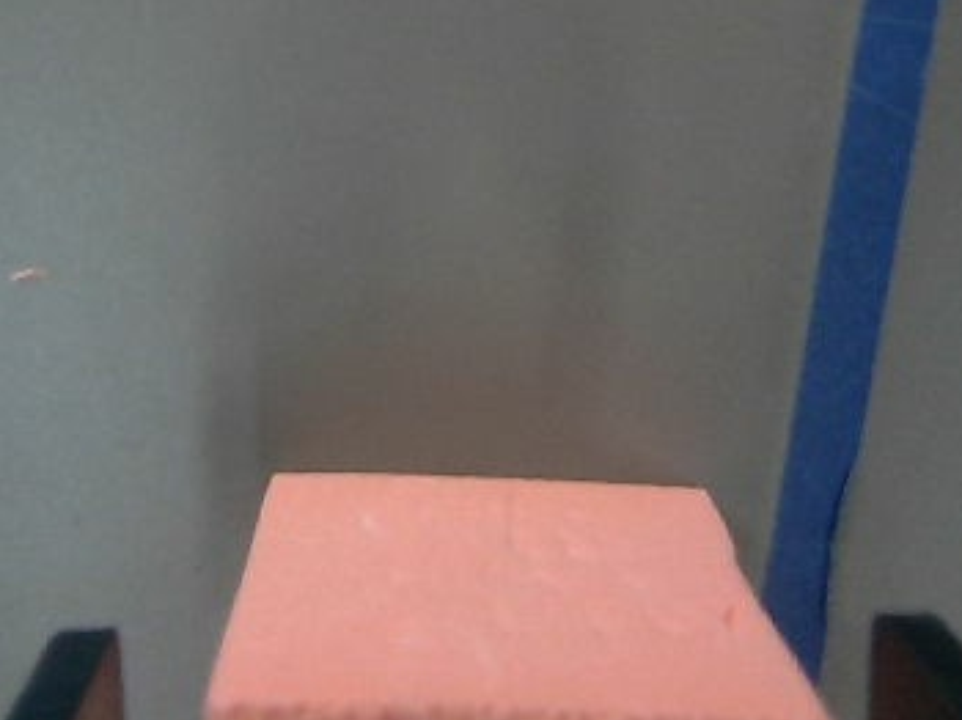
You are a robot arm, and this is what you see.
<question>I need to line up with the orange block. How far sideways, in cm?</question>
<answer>left by 0.4 cm</answer>
